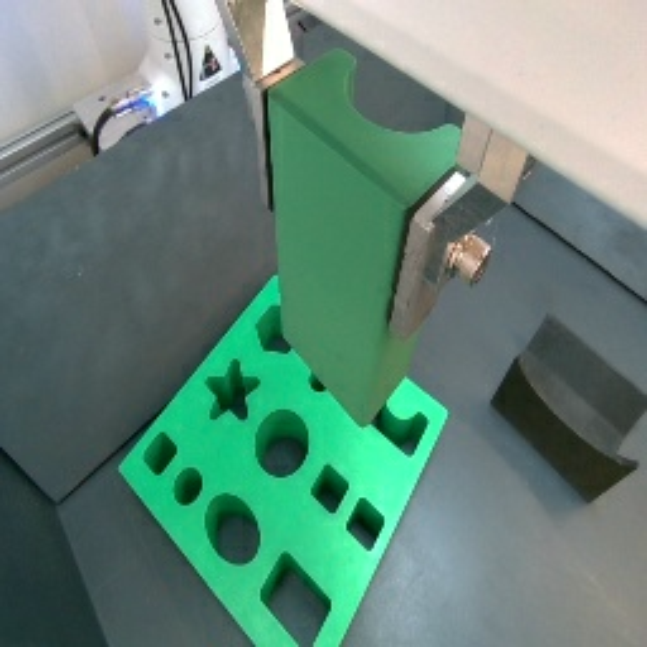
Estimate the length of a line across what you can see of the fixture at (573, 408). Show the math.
Physical size ≈ 11.3 cm
Edges: (536, 446), (613, 369)
Size in pixels = √((613 − 536)² + (446 − 369)²) = 109 px
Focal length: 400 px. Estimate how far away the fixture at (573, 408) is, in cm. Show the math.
Distance = focal length × physical size / size in pixels = 400 × 11.3 / 109 = 41.5 cm
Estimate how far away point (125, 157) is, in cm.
39.9
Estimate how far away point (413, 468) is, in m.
0.36
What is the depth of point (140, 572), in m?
0.37
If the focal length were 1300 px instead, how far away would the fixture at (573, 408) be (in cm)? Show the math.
Distance = focal length × physical size / size in pixels = 1300 × 11.3 / 109 = 134.8 cm
